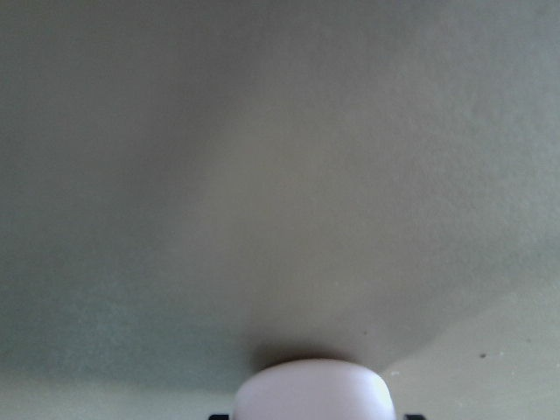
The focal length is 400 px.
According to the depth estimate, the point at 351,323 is five inches from the camera.
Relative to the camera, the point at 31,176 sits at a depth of three inches.
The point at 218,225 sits four inches from the camera.
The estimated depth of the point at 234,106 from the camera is three inches.
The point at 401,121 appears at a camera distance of three inches.
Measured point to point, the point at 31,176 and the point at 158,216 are one inch apart.
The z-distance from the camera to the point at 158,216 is three inches.
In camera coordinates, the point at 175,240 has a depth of four inches.
